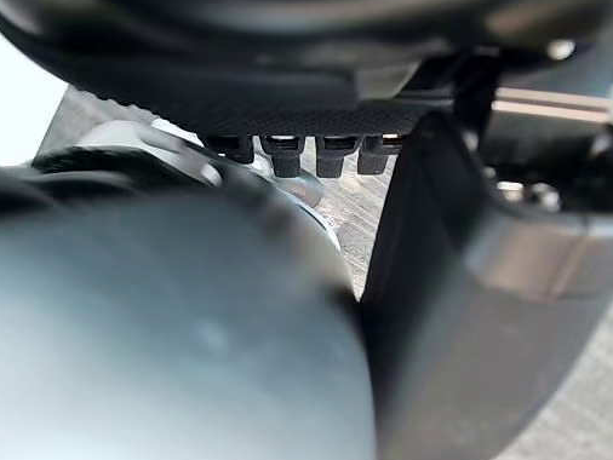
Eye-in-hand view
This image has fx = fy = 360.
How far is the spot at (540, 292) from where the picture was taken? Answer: It's 0.043 meters away.
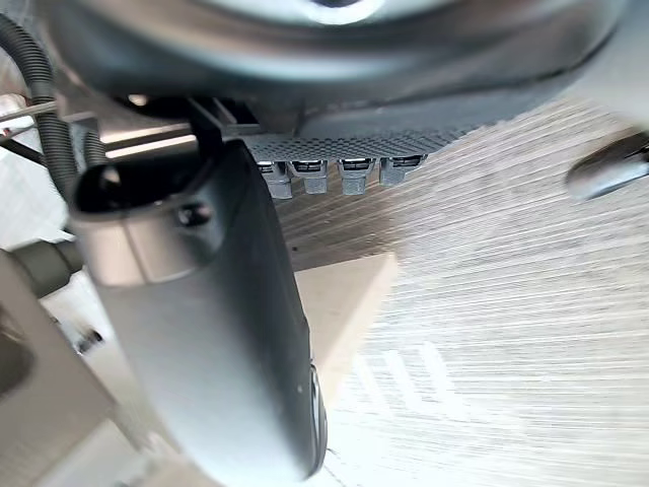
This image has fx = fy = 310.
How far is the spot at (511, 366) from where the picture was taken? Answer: It's 0.783 meters away.
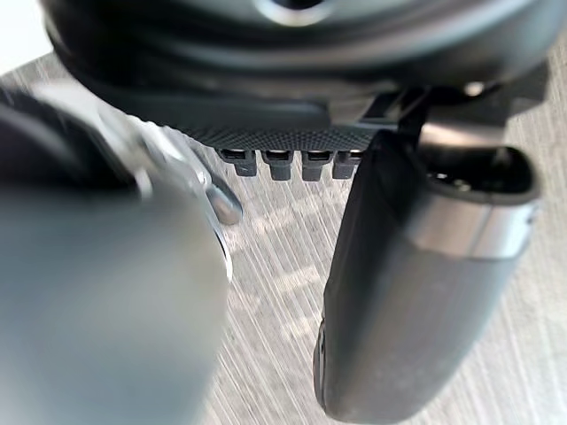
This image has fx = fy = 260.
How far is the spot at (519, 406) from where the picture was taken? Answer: It's 0.785 meters away.
